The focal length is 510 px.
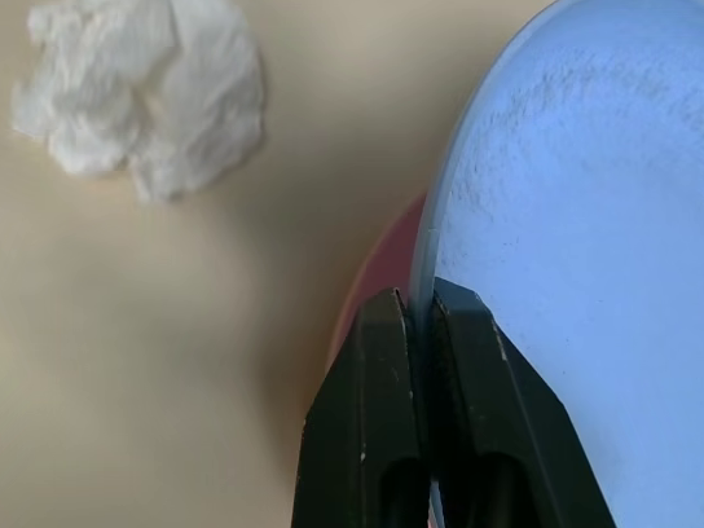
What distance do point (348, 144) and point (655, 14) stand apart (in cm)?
10.2

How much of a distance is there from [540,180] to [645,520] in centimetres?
9.5

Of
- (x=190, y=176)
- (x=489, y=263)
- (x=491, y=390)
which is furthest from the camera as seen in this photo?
(x=190, y=176)

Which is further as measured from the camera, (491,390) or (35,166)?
(35,166)

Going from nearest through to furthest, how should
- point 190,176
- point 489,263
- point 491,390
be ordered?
1. point 491,390
2. point 489,263
3. point 190,176

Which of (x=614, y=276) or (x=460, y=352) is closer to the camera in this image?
(x=460, y=352)

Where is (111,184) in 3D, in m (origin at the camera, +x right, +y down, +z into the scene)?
(-0.066, -0.022, 0.143)

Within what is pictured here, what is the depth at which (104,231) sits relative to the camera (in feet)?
0.460

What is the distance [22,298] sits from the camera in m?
0.128

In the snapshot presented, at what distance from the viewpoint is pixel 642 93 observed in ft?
0.504

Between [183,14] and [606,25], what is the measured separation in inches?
4.93

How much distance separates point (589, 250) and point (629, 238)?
19 millimetres

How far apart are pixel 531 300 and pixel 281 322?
7.6 centimetres

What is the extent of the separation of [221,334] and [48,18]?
3.92 inches

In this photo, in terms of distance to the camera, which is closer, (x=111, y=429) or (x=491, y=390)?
(x=491, y=390)

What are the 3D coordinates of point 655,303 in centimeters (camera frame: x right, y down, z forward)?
(9.0, 1.2, 14.9)

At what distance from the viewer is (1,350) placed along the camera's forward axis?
12.3 centimetres

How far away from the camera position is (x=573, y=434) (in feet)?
0.207

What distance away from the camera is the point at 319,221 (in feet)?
0.573

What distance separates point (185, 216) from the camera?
5.99 inches

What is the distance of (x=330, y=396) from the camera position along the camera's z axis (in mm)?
68

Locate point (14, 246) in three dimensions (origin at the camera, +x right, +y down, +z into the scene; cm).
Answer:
(-8.5, -0.4, 12.9)

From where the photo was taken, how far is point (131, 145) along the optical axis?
5.78 inches
